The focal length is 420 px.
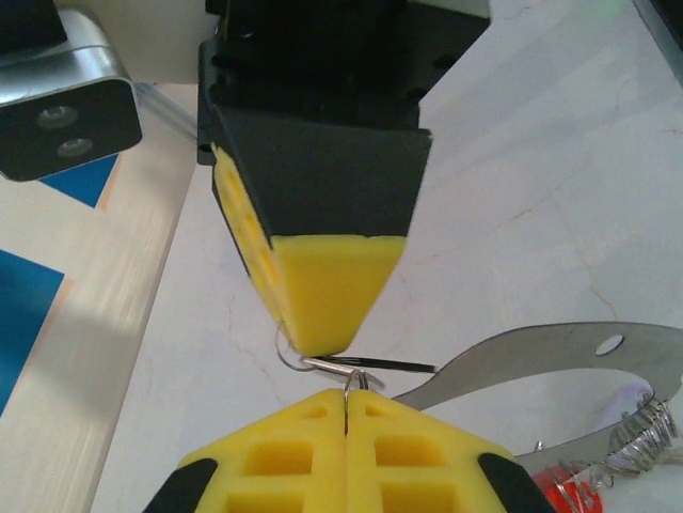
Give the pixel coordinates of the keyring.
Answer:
(286, 359)

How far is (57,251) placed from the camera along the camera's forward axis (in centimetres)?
63.1

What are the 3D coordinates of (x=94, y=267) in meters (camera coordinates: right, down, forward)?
(-0.396, 0.019, 0.666)

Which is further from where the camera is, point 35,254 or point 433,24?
point 35,254

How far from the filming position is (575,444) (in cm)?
22.5

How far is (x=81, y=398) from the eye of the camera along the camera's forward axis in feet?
1.954

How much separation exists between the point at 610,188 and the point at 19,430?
0.699 meters

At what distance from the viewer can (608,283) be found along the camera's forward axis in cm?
25.9

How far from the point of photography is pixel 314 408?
0.267 feet

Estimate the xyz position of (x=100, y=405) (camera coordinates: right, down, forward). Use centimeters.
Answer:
(-35.5, 22.0, 61.1)

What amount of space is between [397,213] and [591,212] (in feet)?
0.773

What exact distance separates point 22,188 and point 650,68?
77.3cm

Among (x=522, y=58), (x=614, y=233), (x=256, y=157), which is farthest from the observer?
(x=522, y=58)

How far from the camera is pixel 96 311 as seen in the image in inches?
25.53

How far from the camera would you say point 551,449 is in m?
0.233

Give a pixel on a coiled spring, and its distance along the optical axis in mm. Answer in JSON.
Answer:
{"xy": [642, 426], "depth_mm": 211}

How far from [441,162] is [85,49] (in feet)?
1.111

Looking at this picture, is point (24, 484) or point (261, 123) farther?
point (24, 484)

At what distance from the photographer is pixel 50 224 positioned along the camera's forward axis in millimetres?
636
